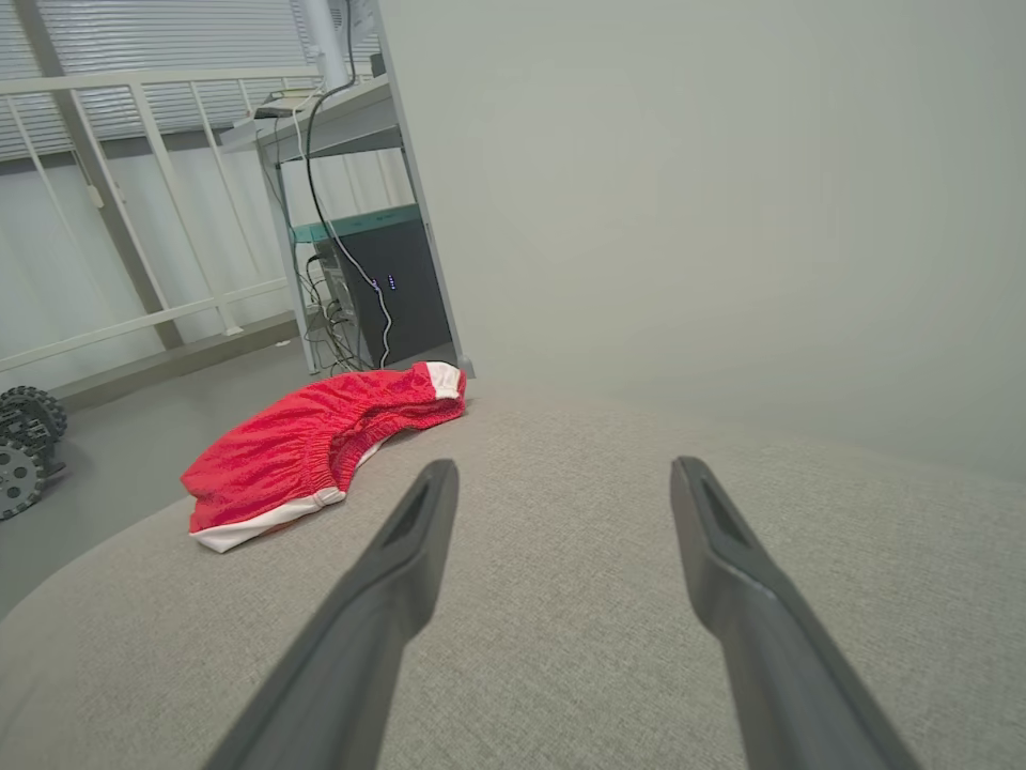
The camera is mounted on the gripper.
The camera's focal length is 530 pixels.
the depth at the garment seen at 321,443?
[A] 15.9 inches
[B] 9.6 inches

A

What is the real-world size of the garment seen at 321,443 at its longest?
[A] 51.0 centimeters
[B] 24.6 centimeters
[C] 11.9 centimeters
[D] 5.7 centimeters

B

